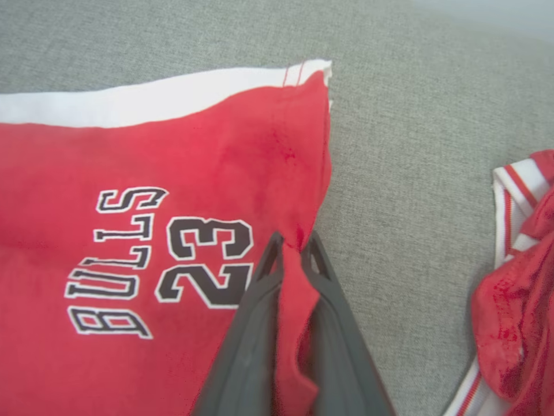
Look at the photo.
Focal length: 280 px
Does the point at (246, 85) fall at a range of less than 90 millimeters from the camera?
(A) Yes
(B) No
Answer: (B) No
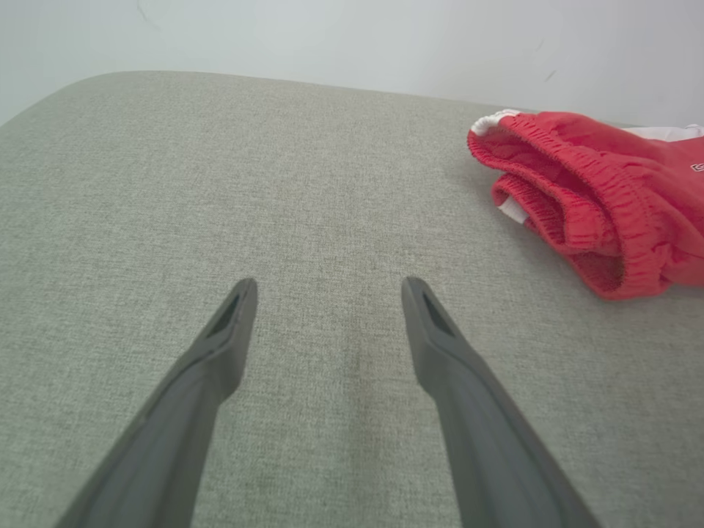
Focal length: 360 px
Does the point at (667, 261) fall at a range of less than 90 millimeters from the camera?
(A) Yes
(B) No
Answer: (B) No
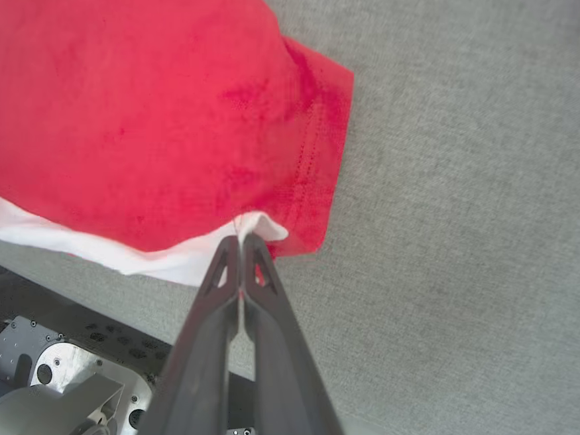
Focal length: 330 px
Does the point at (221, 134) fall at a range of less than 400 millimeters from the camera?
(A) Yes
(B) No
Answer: (A) Yes
